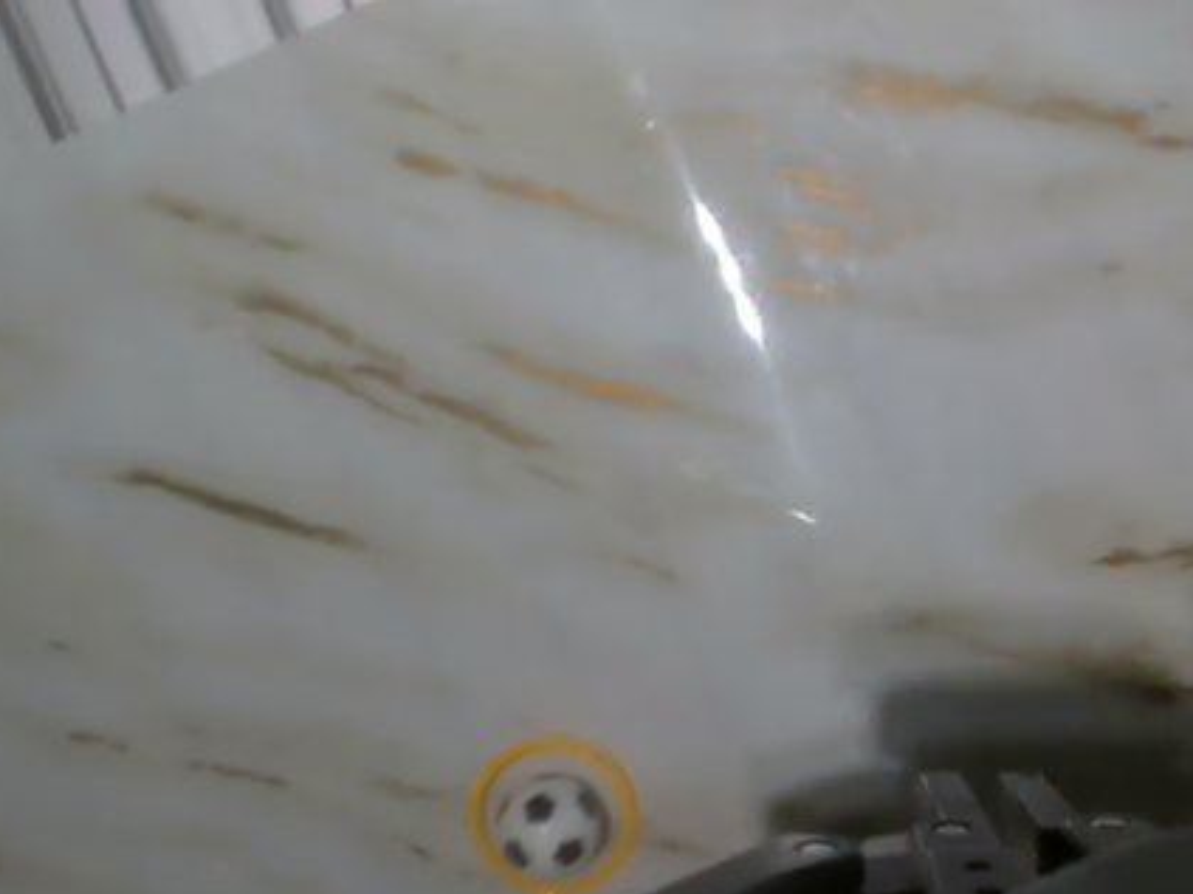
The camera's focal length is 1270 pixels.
Operator: What gripper opening do I need for the ball?
A) 6.9 centimetres B) 2.1 centimetres C) 3.8 centimetres D) 1.2 centimetres
Robot: C
Operator: Need depth of the ball from the camera.
A) 77.5 centimetres B) 23.9 centimetres C) 43.1 centimetres
Robot: C
